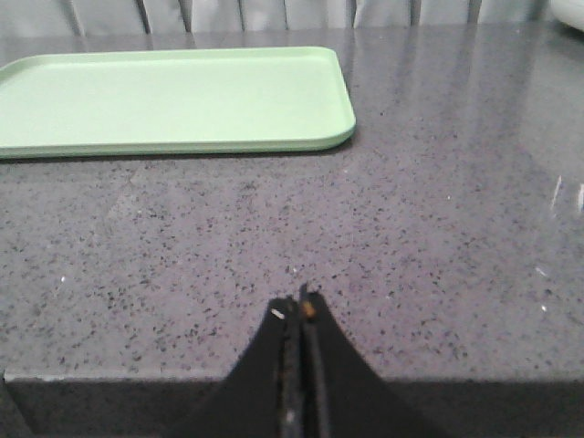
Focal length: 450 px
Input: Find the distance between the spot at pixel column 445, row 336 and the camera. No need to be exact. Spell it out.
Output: Eighteen centimetres
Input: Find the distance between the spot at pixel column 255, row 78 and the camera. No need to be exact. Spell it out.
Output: Forty-eight centimetres
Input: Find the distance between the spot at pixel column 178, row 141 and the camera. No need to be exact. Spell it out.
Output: Thirty-two centimetres
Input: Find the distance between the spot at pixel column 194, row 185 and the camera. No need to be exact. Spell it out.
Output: Thirty centimetres
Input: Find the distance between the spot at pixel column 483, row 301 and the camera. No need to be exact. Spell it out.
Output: Twenty centimetres
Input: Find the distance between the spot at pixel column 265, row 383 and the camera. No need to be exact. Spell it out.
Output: Seven centimetres
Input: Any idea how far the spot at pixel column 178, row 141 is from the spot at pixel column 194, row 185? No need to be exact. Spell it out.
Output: Five centimetres
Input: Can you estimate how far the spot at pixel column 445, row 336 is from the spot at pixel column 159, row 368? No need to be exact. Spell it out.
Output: Twelve centimetres
